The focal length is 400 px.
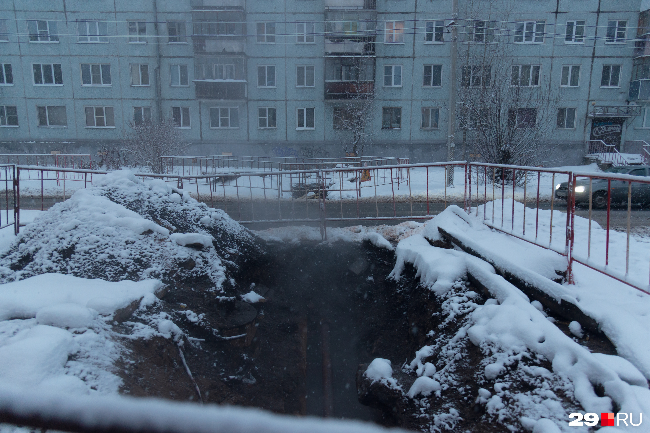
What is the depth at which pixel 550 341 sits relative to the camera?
3.03m

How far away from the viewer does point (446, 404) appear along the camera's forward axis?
3170mm

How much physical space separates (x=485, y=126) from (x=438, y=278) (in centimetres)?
1407

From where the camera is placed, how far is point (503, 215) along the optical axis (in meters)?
6.31

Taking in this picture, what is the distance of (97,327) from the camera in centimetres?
317

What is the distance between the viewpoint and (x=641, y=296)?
373 cm

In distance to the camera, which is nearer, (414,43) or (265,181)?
(265,181)

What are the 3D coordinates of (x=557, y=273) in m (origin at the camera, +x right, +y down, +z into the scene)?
(2.52, 0.62, 4.29)

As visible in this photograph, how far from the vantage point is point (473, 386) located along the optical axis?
316 centimetres

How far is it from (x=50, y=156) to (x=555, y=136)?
105 feet

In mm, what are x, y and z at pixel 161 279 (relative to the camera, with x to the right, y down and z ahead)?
(-1839, 707, 4461)

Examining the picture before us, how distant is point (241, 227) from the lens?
7176 mm

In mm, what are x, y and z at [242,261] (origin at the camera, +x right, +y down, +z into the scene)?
(-1263, 688, 6027)

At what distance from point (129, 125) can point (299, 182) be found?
1361cm

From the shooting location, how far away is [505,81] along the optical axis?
1664 centimetres

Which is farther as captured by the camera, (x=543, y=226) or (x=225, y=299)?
(x=543, y=226)

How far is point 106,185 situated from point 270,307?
285 centimetres

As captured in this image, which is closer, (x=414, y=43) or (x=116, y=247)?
(x=116, y=247)

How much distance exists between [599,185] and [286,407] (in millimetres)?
11588

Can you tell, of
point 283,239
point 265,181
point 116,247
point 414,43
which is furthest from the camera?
point 414,43

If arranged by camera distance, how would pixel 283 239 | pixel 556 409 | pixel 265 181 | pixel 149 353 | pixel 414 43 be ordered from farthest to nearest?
pixel 414 43 > pixel 265 181 > pixel 283 239 > pixel 149 353 > pixel 556 409

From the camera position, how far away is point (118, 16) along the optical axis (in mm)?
26672

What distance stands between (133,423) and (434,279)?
4.46 meters
